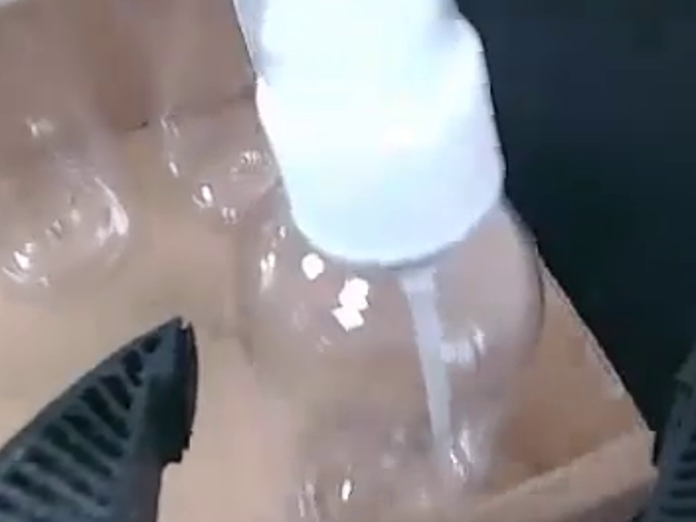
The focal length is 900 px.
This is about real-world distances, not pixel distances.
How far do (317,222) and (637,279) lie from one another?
0.13 meters

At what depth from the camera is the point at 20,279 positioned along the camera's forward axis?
21.9cm

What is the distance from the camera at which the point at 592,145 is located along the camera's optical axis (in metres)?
0.24

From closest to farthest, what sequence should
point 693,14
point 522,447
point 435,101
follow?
point 435,101, point 522,447, point 693,14

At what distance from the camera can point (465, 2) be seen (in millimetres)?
272

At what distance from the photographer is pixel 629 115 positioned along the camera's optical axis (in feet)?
0.80

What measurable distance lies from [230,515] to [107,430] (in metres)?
0.09

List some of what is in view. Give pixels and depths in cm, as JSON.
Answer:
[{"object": "box", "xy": [515, 511], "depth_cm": 14.6}]

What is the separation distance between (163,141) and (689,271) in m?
0.14

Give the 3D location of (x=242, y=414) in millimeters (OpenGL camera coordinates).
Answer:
(-24, -34, -200)

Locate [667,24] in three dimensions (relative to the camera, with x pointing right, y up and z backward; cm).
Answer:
(9.1, 6.8, -26.1)

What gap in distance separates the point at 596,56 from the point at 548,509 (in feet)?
0.49

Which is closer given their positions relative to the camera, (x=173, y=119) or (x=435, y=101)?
(x=435, y=101)

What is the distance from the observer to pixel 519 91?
0.25m

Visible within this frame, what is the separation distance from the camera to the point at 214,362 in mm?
207

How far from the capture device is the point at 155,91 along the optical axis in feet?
0.76

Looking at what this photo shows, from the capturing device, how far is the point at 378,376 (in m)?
0.12

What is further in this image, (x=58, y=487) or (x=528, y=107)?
(x=528, y=107)
